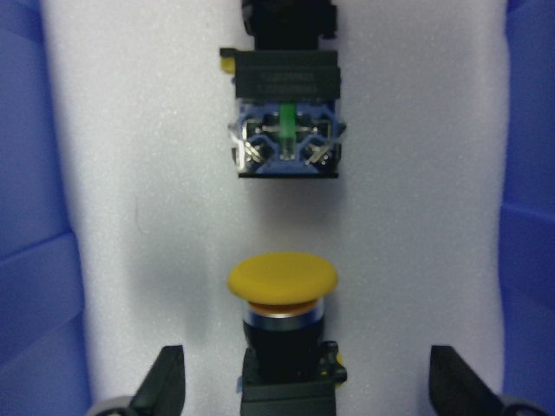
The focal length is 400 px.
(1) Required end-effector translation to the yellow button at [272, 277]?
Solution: left: 1.5 centimeters, then up: 3.6 centimeters, then back: 1.8 centimeters
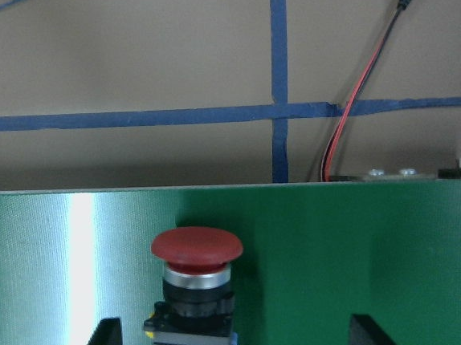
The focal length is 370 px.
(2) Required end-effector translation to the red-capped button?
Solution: left: 1.7 centimeters, then up: 3.2 centimeters, then forward: 0.3 centimeters
